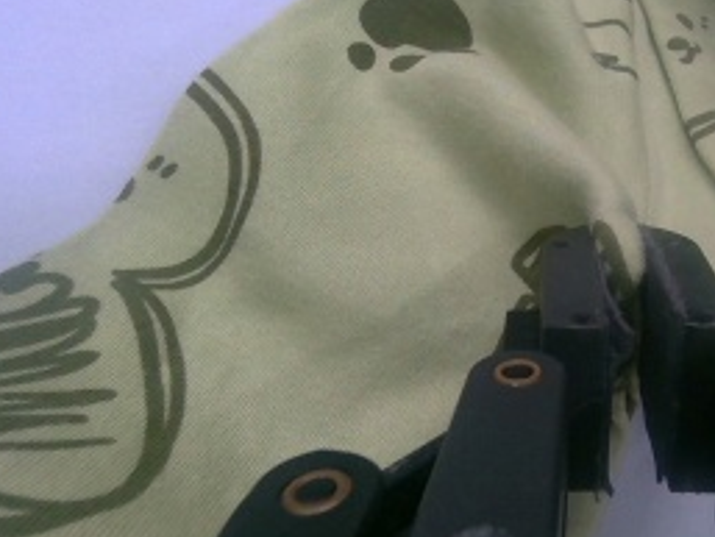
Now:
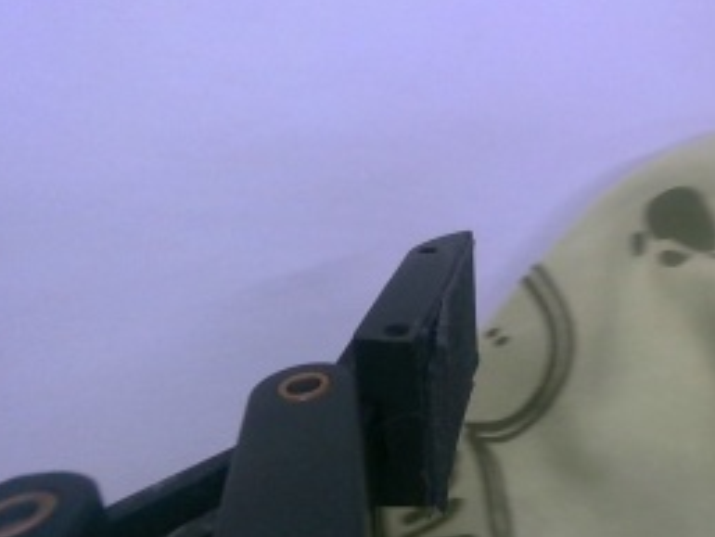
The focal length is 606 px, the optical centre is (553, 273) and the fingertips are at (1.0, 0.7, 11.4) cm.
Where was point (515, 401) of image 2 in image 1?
[194, 239]
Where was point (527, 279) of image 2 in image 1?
[196, 90]
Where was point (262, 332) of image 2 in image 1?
out of view
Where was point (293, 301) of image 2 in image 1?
out of view
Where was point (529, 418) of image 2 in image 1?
[215, 257]
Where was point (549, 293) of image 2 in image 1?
[226, 103]
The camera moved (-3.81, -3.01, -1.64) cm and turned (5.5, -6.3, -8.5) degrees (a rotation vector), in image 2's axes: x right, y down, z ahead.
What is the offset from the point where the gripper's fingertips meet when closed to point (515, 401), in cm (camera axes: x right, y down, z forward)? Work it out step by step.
Match in image 1: (194, 239)
Lens distortion: small
With the camera's turn undone = (194, 239) rotated by (-5.5, 6.3, 8.5) degrees = (284, 253)
Disparity in x = 284 - 515 = -231 px
Pixels from centre = 284 - 553 = -269 px
Depth = (focal length * move right - pixels from centre * move ahead) / disparity = (606 * (-3.81) - (-269) * (-1.64)) / (-231) = (-2308.86 - 441.16) / (-231) = -2750.02 / (-231) = 11.9 cm
Right of the camera = (x - centre x) * depth / focal length = (515 - 553) * 11.9 / 606 = -0.7 cm
Down from the camera = (y - centre y) * depth / focal length = (401 - 273) * 11.9 / 606 = 2.5 cm
Offset = (right, down, depth) - fingertips = (-0.7, 2.5, 11.9) - (1.0, 0.7, 11.4) = (-1.7, 1.8, 0.5) cm
Between the fingers? no
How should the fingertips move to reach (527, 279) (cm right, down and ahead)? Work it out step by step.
Match in image 1: (196, 90)
Lens distortion: small
With the camera's turn undone = (196, 90) rotated by (-5.5, 6.3, 8.5) degrees = (312, 118)
Disparity in x = 312 - 527 = -215 px
Pixels from centre = 312 - 553 = -241 px
Depth = (focal length * move right - pixels from centre * move ahead) / disparity = (606 * (-3.81) - (-241) * (-1.64)) / (-215) = (-2308.86 - 395.24) / (-215) = -2704.1 / (-215) = 12.6 cm
Right of the camera = (x - centre x) * depth / focal length = (527 - 553) * 12.6 / 606 = -0.5 cm
Down from the camera = (y - centre y) * depth / focal length = (279 - 273) * 12.6 / 606 = 0.1 cm
Offset = (right, down, depth) - fingertips = (-0.5, 0.1, 12.6) - (1.0, 0.7, 11.4) = (-1.5, -0.6, 1.2) cm
Between the fingers? maybe
